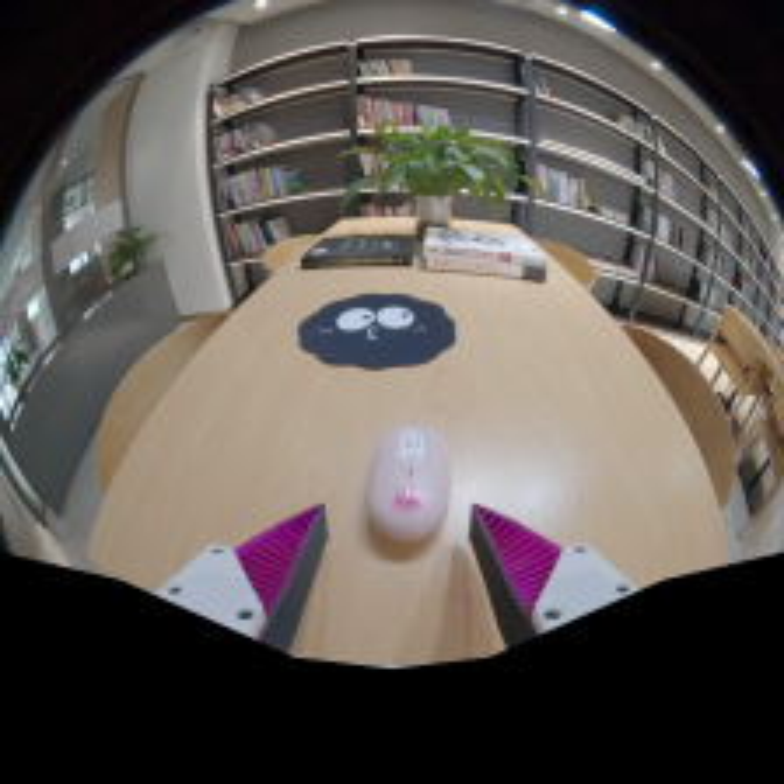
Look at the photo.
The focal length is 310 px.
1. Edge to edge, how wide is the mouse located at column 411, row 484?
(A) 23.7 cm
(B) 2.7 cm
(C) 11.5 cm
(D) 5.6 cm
D
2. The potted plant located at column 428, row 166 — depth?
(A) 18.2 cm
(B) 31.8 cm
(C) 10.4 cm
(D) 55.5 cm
D
